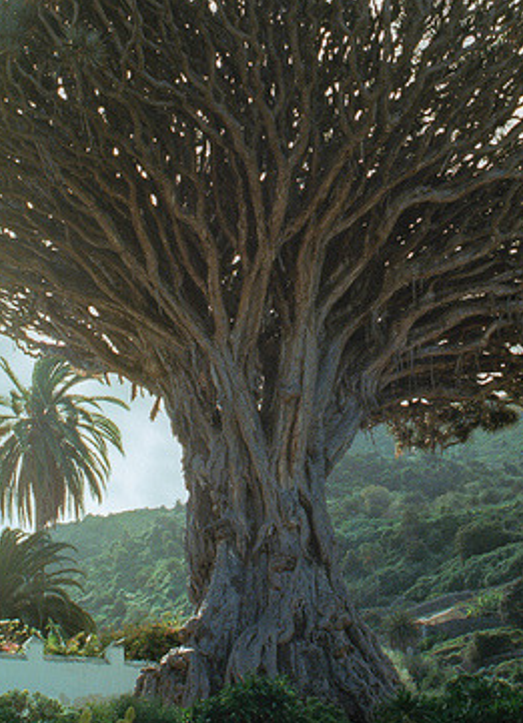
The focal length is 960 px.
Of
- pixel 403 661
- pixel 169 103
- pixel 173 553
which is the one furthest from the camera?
pixel 173 553

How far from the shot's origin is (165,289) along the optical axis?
13134mm

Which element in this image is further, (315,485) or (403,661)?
(403,661)

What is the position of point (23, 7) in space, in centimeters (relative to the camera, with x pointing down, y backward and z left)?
(-436, -1239, 295)

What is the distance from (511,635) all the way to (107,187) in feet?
84.0

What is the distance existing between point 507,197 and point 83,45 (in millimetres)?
5987

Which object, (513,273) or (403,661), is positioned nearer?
(513,273)

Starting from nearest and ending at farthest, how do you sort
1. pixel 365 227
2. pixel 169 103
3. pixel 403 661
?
1. pixel 169 103
2. pixel 365 227
3. pixel 403 661

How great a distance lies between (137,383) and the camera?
609 inches

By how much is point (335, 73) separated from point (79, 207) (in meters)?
3.77

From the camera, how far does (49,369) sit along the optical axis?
33.3 meters

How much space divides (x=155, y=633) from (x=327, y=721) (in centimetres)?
1021

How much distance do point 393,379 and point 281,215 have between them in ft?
11.8

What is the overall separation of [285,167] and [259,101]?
858 millimetres

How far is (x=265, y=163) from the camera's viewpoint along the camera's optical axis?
13385 mm

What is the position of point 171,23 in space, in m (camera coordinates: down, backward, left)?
(-4.00, -11.89, 1.07)

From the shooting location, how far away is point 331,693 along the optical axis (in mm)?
11316

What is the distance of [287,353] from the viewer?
13468mm

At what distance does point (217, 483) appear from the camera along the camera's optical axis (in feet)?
43.3

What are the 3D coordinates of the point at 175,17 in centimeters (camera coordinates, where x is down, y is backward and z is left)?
(-428, -1252, 108)

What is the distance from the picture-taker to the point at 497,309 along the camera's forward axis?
14.5 meters

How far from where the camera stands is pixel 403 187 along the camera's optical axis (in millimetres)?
13564

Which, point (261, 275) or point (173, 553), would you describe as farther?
point (173, 553)
